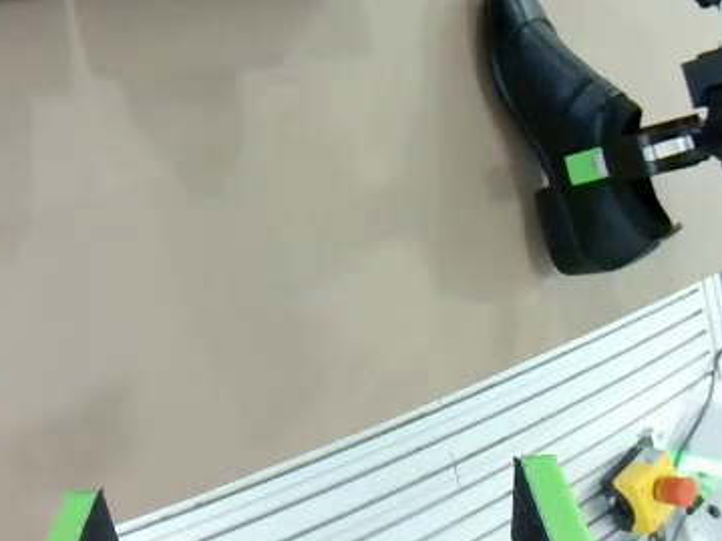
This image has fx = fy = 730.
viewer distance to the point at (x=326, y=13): 0.527 m
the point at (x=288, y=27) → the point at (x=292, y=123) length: 0.074 m
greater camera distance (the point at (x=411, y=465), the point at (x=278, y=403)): The point at (x=411, y=465)
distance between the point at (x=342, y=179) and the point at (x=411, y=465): 0.313 m
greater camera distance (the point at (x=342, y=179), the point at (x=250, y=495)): The point at (x=250, y=495)
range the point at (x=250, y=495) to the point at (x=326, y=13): 0.405 m
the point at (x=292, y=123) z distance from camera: 0.506 m
